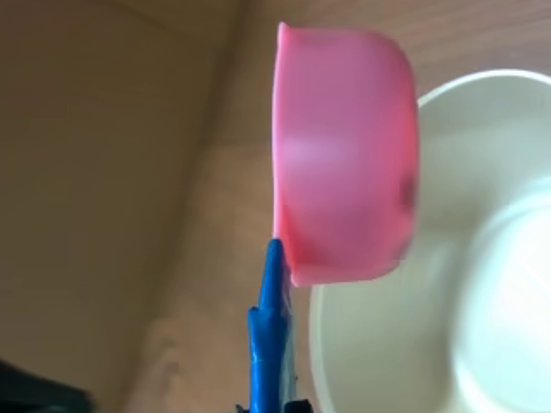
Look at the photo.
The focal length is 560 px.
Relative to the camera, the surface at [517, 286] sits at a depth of 0.257 m.
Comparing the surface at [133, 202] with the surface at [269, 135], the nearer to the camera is the surface at [269, 135].
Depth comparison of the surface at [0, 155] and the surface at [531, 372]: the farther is the surface at [0, 155].
